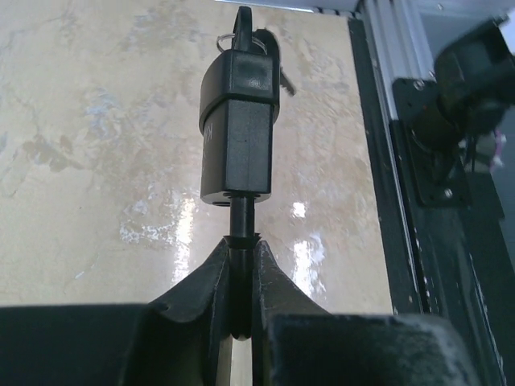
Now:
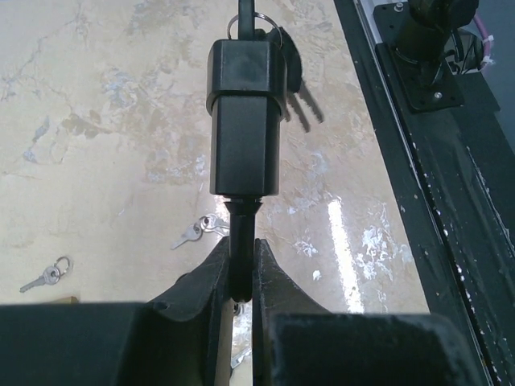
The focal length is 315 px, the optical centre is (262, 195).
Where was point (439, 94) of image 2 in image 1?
[450, 192]
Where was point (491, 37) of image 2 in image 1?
[503, 138]
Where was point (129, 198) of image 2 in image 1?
[92, 257]
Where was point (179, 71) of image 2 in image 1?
[176, 108]
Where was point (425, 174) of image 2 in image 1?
[425, 280]
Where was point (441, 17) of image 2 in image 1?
moved
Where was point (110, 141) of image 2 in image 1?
[80, 180]
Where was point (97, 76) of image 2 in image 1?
[77, 94]
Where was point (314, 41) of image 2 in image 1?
[328, 102]
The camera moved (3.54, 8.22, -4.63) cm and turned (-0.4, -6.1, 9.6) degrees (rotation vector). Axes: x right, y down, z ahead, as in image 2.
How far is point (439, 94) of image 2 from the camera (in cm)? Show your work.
In image 1: (450, 192)
Lens distortion: small
Without the rotation = (450, 192) rotated by (0.4, 6.1, -9.6) degrees = (495, 153)
Disparity in y = 153 − 94 = 59 px
Pixels from centre = 153 − 195 = -42 px
Depth = (focal length × move down − pixels from centre × move ahead) ÷ disparity = (315 × 8.22 − (-42) × (-4.63)) ÷ 59 = (2589.3 − 194.46) ÷ 59 = 2394.84 ÷ 59 = 40.6 cm
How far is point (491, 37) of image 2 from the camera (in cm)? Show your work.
In image 1: (503, 138)
Lens distortion: small
Without the rotation = (503, 138) rotated by (0.4, 6.1, -9.6) degrees = (547, 84)
Disparity in x = 547 − 491 = 56 px
Pixels from centre = 547 − 262 = 285 px
Depth = (focal length × move right − pixels from centre × move ahead) ÷ disparity = (315 × 3.54 − 285 × (-4.63)) ÷ 56 = (1115.1 − (-1319.55)) ÷ 56 = 2434.65 ÷ 56 = 43.5 cm
